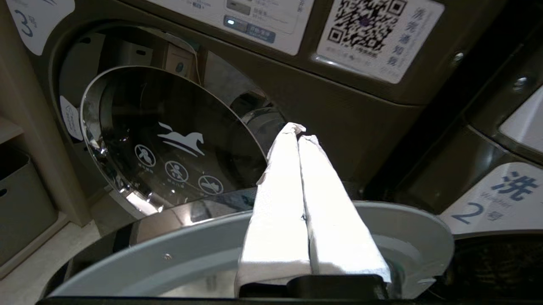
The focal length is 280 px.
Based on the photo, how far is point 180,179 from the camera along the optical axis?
562 mm

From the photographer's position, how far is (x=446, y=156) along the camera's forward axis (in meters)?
0.343

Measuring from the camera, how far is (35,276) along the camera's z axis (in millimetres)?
852

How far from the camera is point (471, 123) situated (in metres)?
0.307

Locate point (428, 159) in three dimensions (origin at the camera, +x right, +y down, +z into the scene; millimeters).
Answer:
(211, 7, 365)

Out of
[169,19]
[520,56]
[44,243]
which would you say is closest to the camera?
[520,56]

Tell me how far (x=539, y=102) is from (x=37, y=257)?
126.1 cm

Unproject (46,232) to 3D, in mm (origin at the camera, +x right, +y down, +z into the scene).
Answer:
(-755, 266, 910)

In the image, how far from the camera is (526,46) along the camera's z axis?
25.1 centimetres

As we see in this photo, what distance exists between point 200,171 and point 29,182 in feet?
1.936

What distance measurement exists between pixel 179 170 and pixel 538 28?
1.788ft

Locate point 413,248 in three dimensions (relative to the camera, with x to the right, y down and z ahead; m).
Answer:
(0.147, 0.098, 0.280)

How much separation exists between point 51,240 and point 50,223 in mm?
74

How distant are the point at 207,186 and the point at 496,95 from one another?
0.464m

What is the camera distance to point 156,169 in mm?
572

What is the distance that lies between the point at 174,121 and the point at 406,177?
382 millimetres

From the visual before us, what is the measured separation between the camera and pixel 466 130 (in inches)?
12.32

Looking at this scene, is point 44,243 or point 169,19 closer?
point 169,19

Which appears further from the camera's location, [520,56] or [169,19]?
[169,19]

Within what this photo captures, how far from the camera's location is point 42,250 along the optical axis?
905 mm

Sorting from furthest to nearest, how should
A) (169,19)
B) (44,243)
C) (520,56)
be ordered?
1. (44,243)
2. (169,19)
3. (520,56)

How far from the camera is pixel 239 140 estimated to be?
43.5 cm
